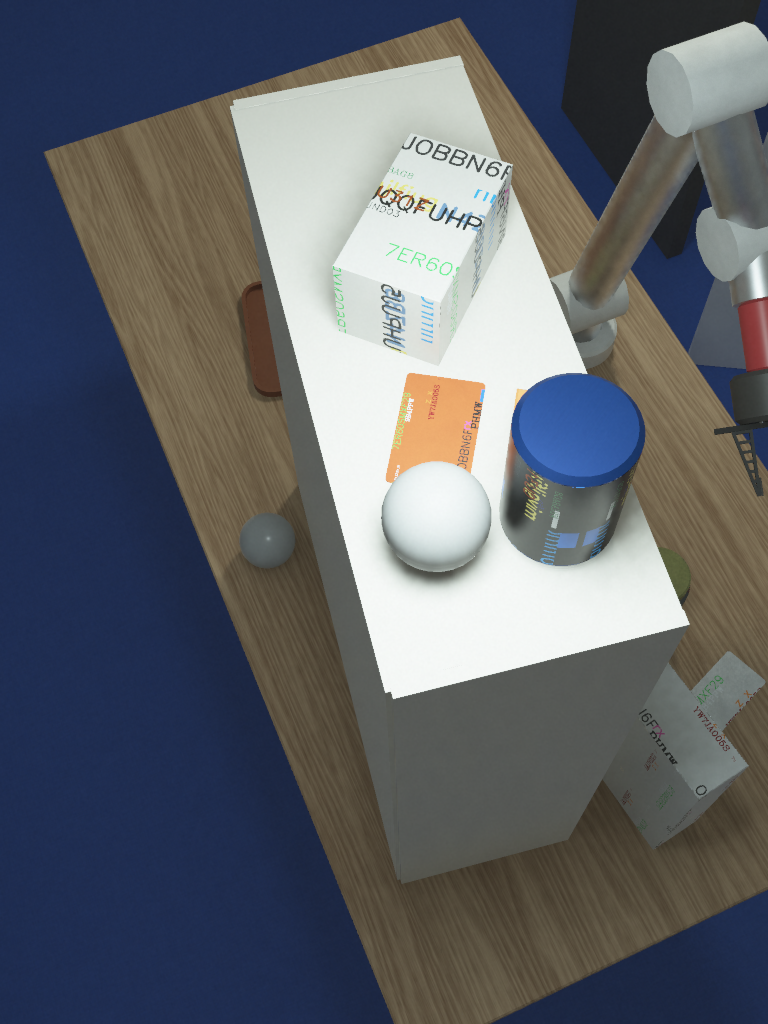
For the log: distance between the ball at pixel (267, 540) and the card at pixel (436, 423)? Roughly is fine.
Answer: Approx. 0.6 metres
Say the depth of the card at pixel (436, 423). Roughly is fine.
Answer: Approx. 0.8 metres
How far are the surface at (679, 663) and the box at pixel (671, 762) from each other? Roughly is fine.
Answer: Approx. 0.3 metres
